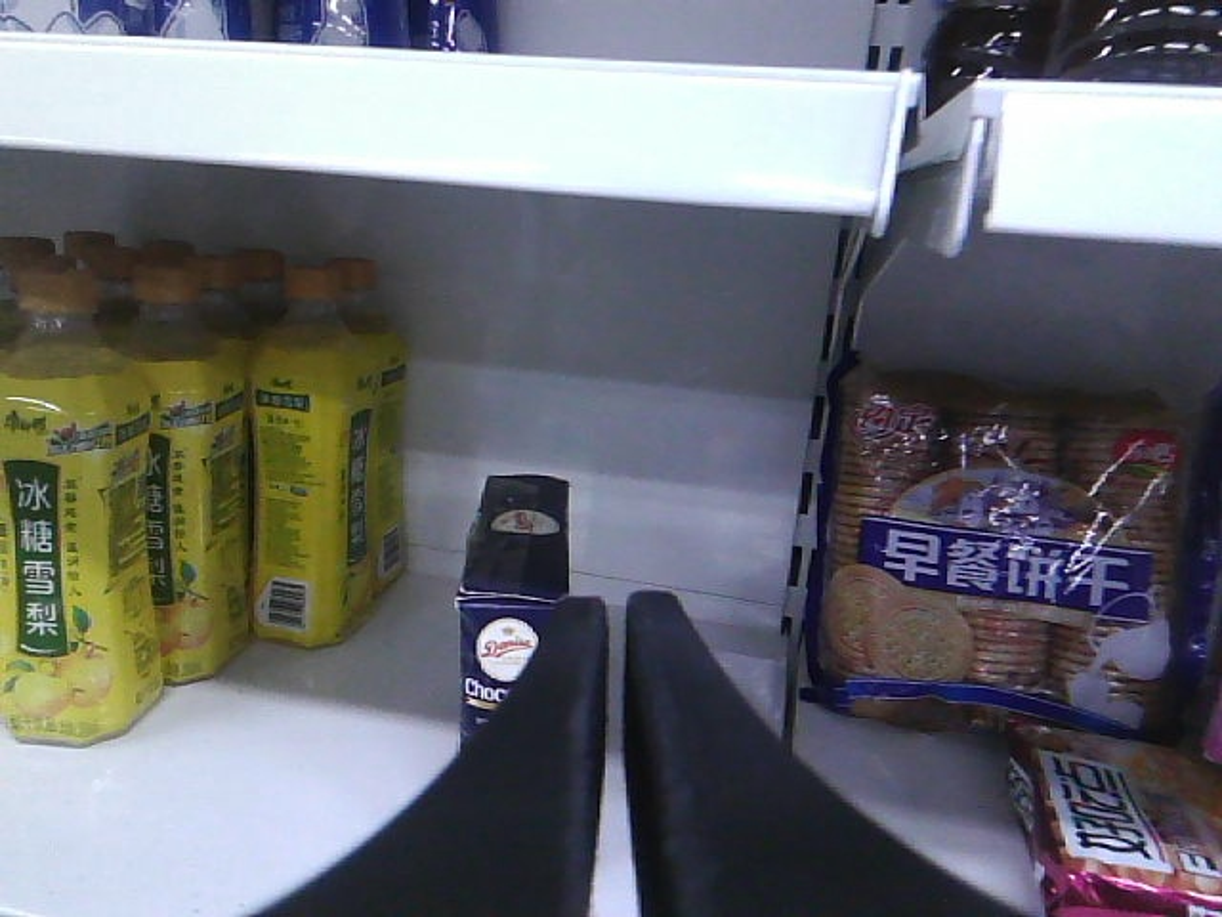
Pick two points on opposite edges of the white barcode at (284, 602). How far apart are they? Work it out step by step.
Real span ~ 2.7 cm
Endpoints: (282, 625), (287, 580)
Span in the image = sqrt((287 - 282)**2 + (625 - 580)**2) = 45 px
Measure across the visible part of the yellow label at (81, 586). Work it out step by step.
Real span ~ 17.1 cm
Endpoints: (81, 377), (81, 744)
Span in the image = 744 - 377 = 367 px
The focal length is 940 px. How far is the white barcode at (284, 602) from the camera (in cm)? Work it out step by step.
Distance from the camera = focal length * real span / span in the image = 940 * 2.7 / 45 = 56.4 cm
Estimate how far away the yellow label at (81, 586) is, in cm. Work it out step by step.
Distance from the camera = focal length * real span / span in the image = 940 * 17.1 / 367 = 43.8 cm
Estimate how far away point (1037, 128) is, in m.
0.186
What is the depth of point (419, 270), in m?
0.610
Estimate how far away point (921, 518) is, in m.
0.490
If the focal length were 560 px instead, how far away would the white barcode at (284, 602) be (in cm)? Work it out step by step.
Distance from the camera = focal length * real span / span in the image = 560 * 2.7 / 45 = 33.6 cm
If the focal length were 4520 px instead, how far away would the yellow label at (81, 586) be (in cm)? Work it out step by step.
Distance from the camera = focal length * real span / span in the image = 4520 * 17.1 / 367 = 210.6 cm
